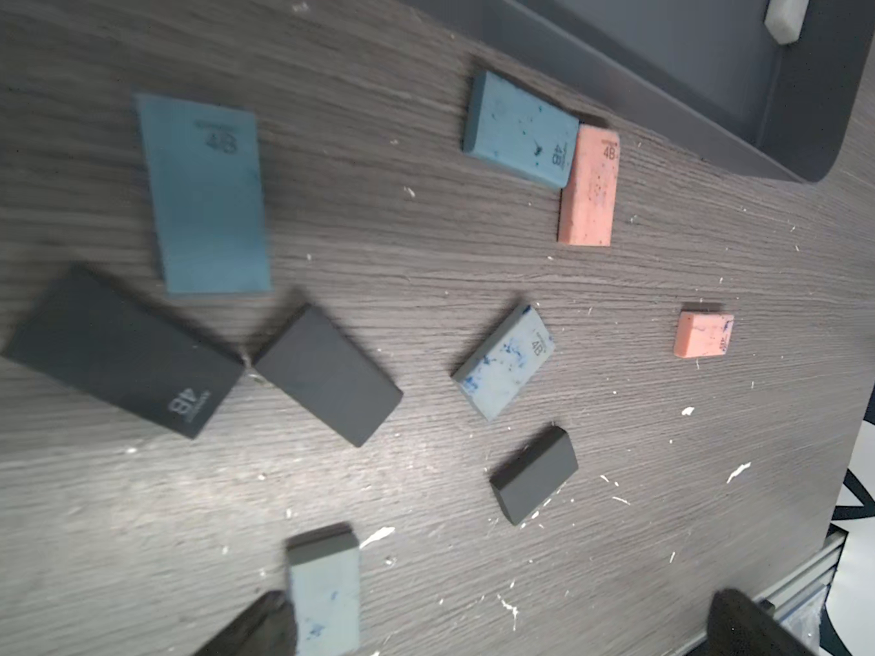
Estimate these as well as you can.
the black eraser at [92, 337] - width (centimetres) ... 2.5
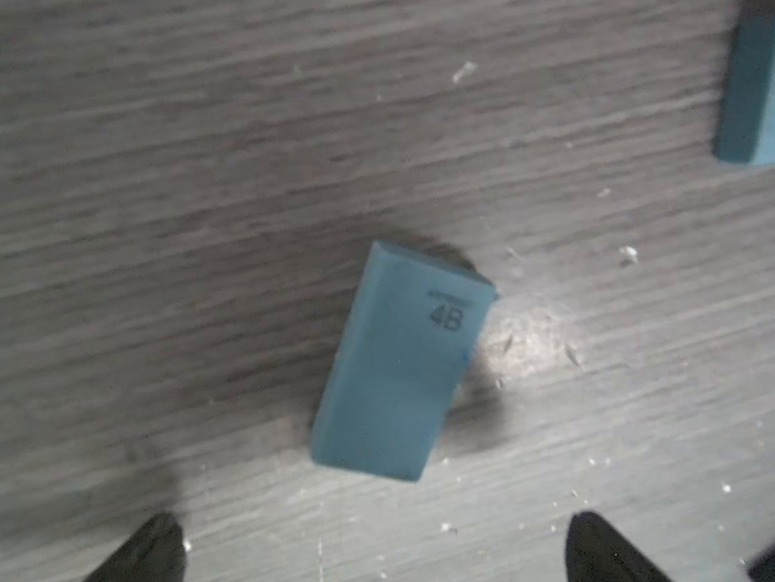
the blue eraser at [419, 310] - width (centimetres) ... 2.5
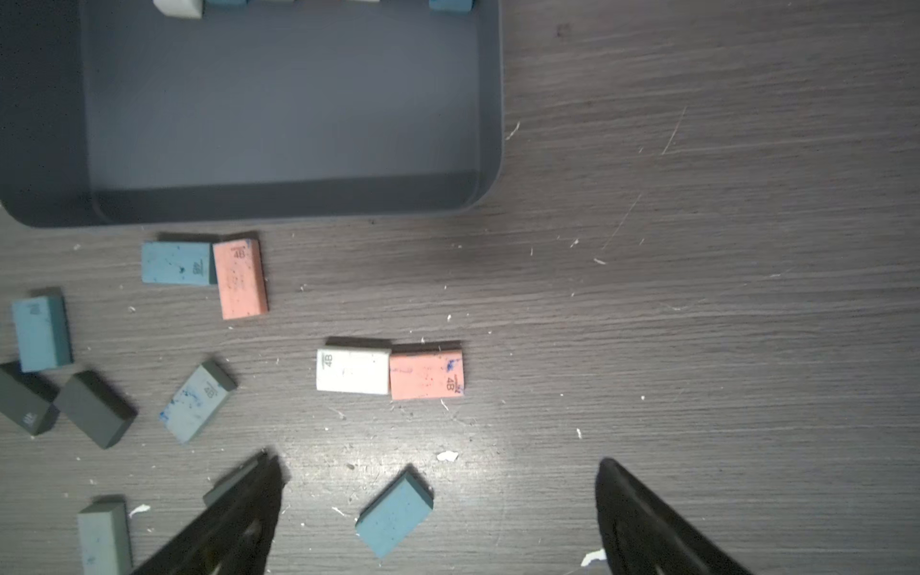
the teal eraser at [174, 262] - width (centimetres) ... 2.4
